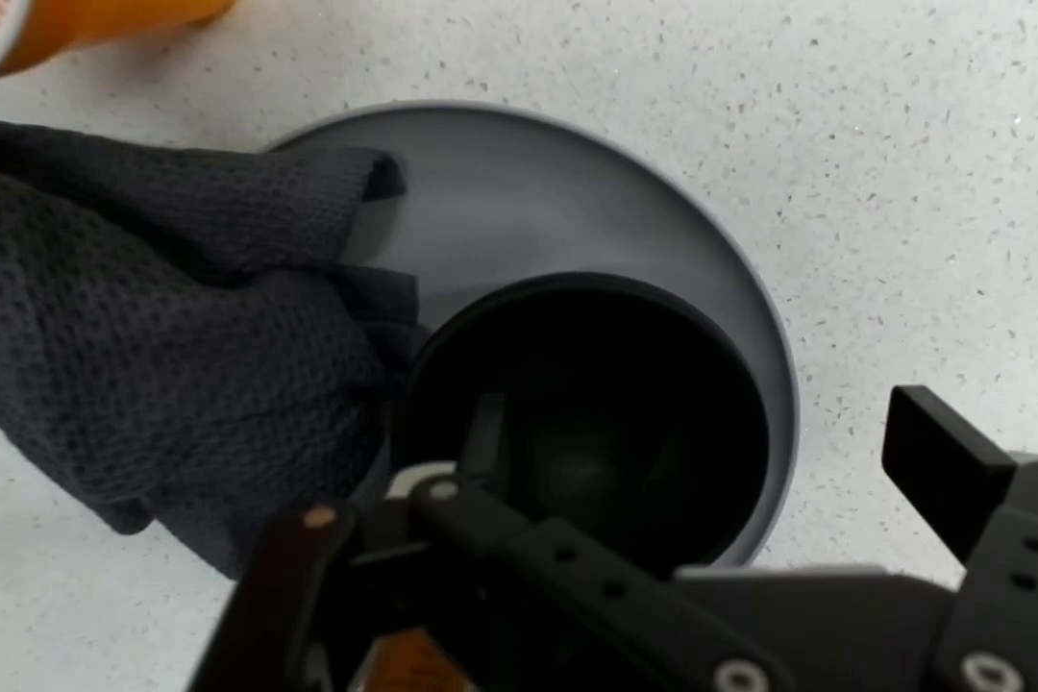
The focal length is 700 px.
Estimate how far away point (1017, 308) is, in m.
0.265
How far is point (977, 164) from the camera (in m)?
0.245
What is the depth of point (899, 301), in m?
0.267
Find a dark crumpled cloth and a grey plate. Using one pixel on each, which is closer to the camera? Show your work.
Dark crumpled cloth: at (164, 383), depth ≈ 19.9 cm
Grey plate: at (541, 206), depth ≈ 25.8 cm
Compare the depths: 19.9 < 25.8
Closer to the camera: dark crumpled cloth
